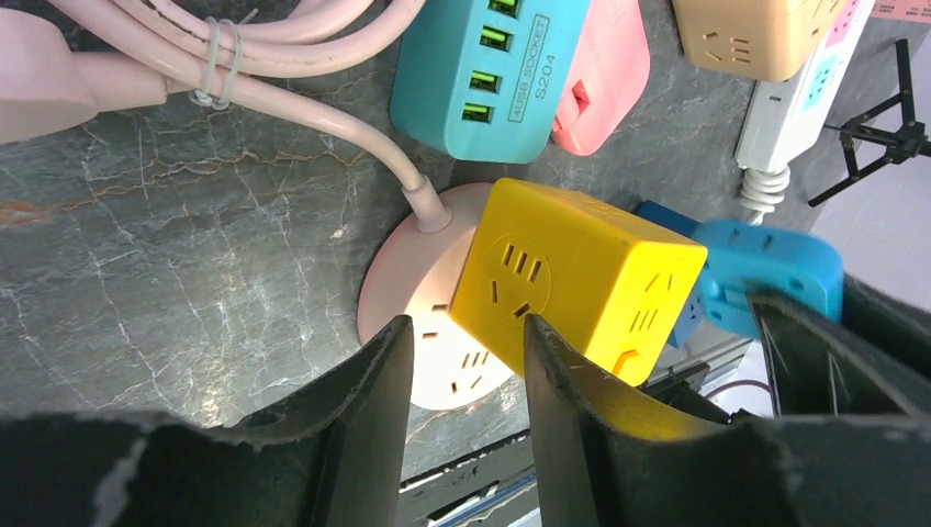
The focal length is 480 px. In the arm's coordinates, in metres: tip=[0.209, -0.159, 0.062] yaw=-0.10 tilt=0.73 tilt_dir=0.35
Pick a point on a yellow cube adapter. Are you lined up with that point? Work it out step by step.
Yellow cube adapter: at (573, 262)
Spot straight below the gripper: (408, 276)
Offset right in the picture ≈ 0.027 m
Offset up in the picture ≈ 0.020 m
Picture right, in the arm's axes = (cos(yaw), sin(yaw)) = (cos(-0.10), sin(-0.10)) = (0.995, -0.100)
Picture up, in the arm's axes = (-sin(yaw), cos(yaw)) = (0.100, 0.995)
Move = offset right × picture right + offset up × picture up = 0.027 × (0.995, -0.100) + 0.020 × (0.100, 0.995) = (0.029, 0.017) m
New position = tip + move = (0.209, -0.159) + (0.029, 0.017) = (0.238, -0.142) m
Distance to move = √(0.029² + 0.017²) = 0.034 m
Lined up (within 0.02 m)? 0.034 ≥ 0.02, so no
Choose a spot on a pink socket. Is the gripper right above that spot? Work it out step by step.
Pink socket: at (606, 82)
Spot straight below the gripper: (408, 276)
Offset right in the picture ≈ 0.105 m
Offset up in the picture ≈ 0.052 m
Picture right, in the arm's axes = (cos(yaw), sin(yaw)) = (cos(-0.10), sin(-0.10)) = (0.995, -0.100)
Picture up, in the arm's axes = (-sin(yaw), cos(yaw)) = (0.100, 0.995)
Move = offset right × picture right + offset up × picture up = 0.105 × (0.995, -0.100) + 0.052 × (0.100, 0.995) = (0.110, 0.041) m
New position = tip + move = (0.209, -0.159) + (0.110, 0.041) = (0.319, -0.118) m
Distance to move = √(0.110² + 0.041²) = 0.117 m
Lined up (within 0.02 m)? 0.117 ≥ 0.02, so no
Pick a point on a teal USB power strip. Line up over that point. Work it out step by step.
Teal USB power strip: at (486, 48)
Spot straight below the gripper: (408, 276)
Offset right in the picture ≈ 0.027 m
Offset up in the picture ≈ 0.075 m
Picture right, in the arm's axes = (cos(yaw), sin(yaw)) = (cos(-0.10), sin(-0.10)) = (0.995, -0.100)
Picture up, in the arm's axes = (-sin(yaw), cos(yaw)) = (0.100, 0.995)
Move = offset right × picture right + offset up × picture up = 0.027 × (0.995, -0.100) + 0.075 × (0.100, 0.995) = (0.034, 0.072) m
New position = tip + move = (0.209, -0.159) + (0.034, 0.072) = (0.243, -0.087) m
Distance to move = √(0.034² + 0.072²) = 0.080 m
Lined up already (within 0.02 m)? 0.080 ≥ 0.02, so no
